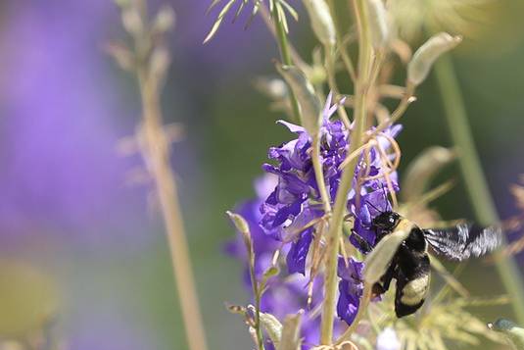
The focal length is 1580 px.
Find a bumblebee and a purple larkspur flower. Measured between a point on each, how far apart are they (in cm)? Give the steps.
Bumblebee: at (419, 259), depth ≈ 29.7 cm
Purple larkspur flower: at (306, 204), depth ≈ 26.5 cm
Gap in the image plane ≈ 2.2 cm
Depth gap = 29.7 - 26.5 = 3.2 cm
Straight-line distance = √(gap in the image plane² + depth gap²) = √(2.2² + 3.2²) = 3.9 cm
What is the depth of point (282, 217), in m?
0.266
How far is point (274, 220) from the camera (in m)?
0.267
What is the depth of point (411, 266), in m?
0.295
